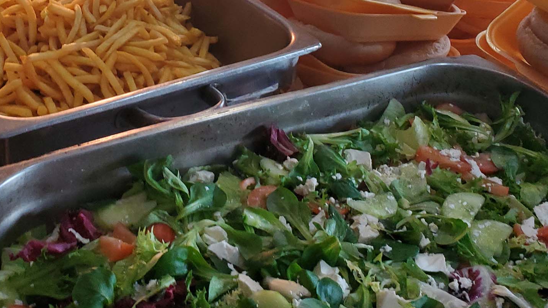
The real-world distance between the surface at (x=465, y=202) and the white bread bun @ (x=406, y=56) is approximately 20cm.
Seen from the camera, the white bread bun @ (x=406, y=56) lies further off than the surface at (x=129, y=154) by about 17cm.
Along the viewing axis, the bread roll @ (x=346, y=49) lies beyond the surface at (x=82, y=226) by 19cm.
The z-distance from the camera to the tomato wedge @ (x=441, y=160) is 65cm.
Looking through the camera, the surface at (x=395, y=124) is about 68cm away.
